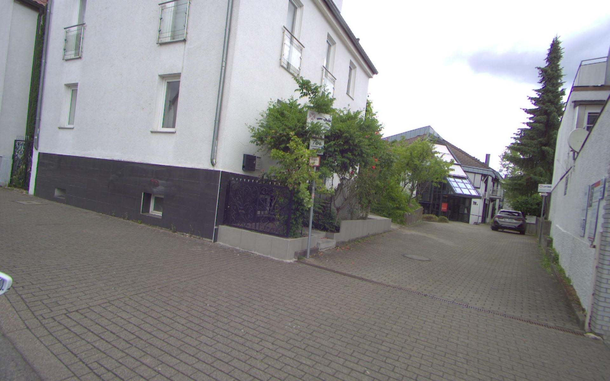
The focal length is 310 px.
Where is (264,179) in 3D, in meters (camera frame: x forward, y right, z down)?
(7.35, -0.99, -0.43)

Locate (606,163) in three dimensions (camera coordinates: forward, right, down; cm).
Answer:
(462, 443, -50)

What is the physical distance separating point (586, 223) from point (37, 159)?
49.8ft

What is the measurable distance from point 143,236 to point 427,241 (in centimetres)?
983

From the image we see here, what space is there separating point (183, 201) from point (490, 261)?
8719 mm

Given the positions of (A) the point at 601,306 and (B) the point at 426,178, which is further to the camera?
(B) the point at 426,178

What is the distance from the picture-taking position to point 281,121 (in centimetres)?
742

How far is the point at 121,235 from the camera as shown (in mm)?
6645

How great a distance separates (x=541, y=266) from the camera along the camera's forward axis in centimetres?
905

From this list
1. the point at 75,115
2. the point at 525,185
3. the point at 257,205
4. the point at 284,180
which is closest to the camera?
the point at 284,180

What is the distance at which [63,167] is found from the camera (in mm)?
10043

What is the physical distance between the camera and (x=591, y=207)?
5456 millimetres

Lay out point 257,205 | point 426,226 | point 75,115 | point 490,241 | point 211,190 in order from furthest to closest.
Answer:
point 426,226 → point 490,241 → point 75,115 → point 257,205 → point 211,190

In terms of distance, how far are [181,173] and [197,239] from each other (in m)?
1.60

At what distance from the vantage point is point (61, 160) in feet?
33.2

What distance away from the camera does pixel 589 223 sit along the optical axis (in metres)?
5.42

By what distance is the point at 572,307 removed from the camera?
206 inches

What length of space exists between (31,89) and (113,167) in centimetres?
801

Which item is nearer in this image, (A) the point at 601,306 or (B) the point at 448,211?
(A) the point at 601,306

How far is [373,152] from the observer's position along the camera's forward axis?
740 cm

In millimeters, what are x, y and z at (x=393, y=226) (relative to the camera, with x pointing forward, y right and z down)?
(15457, 4303, 1291)

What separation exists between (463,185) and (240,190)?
89.7 ft

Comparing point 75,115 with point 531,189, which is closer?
point 75,115
